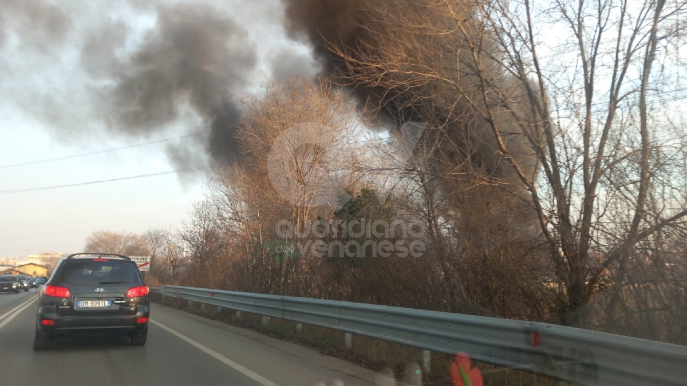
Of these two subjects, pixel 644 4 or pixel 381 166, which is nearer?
pixel 644 4

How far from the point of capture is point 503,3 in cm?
747

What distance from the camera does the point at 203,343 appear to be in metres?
8.52

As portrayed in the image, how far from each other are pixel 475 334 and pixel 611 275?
74.6 inches

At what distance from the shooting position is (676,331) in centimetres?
486

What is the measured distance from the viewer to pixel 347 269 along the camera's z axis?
31.5ft

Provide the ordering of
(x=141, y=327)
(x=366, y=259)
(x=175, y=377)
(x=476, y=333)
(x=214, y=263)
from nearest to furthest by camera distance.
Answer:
(x=476, y=333) → (x=175, y=377) → (x=141, y=327) → (x=366, y=259) → (x=214, y=263)

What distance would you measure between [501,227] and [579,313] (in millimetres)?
1527

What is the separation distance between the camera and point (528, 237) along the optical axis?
6.72 metres

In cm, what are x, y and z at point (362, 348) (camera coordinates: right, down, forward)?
(28, 224, 725)

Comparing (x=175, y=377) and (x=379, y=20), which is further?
(x=379, y=20)

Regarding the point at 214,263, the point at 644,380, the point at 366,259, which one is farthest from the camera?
the point at 214,263

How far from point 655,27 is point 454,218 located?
358 centimetres

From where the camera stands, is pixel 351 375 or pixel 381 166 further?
pixel 381 166

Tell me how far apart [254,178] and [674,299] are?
16.4 metres

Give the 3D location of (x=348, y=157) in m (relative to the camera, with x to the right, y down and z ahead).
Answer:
(0.10, -0.75, 10.58)

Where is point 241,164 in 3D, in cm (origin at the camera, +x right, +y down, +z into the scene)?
(-409, -113, 2028)

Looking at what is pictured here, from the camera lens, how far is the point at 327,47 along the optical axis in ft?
31.4

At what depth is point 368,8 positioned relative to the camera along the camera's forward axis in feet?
27.6

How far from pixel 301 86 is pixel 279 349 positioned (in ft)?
40.9

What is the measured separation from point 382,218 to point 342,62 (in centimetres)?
397

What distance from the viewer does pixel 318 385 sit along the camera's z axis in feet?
18.1

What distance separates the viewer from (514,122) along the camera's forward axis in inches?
300
